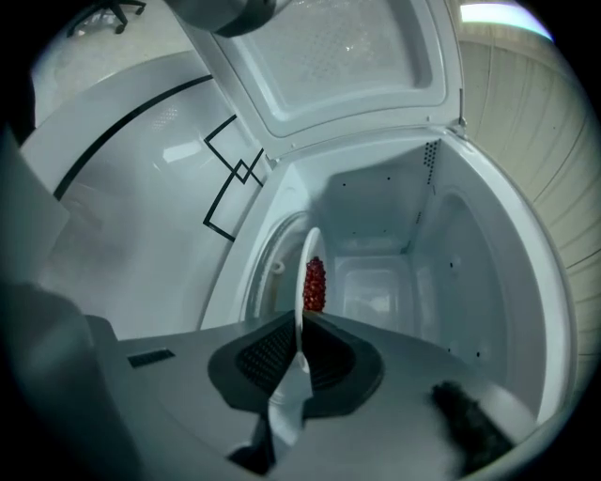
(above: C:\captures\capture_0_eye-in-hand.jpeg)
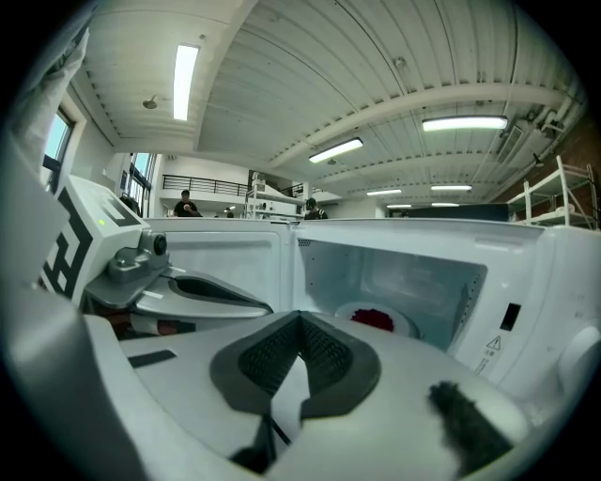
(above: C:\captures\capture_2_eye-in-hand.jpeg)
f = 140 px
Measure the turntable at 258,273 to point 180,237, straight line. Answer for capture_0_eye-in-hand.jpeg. Approximately 2.9 inches.
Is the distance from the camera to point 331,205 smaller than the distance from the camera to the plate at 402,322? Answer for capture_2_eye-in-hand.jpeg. no
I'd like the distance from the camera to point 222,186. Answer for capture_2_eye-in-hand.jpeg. It's roughly 193.9 inches from the lens.
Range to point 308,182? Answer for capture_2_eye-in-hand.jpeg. It's 157.9 inches away.
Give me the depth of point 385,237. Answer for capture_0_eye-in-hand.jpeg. Looks like 10.8 inches.
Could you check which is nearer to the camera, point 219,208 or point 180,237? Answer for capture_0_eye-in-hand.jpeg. That's point 180,237.
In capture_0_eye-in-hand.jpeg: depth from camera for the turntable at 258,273 Close to 4.4 inches.
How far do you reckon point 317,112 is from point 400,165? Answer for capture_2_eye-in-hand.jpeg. Around 95.8 inches, point to point.
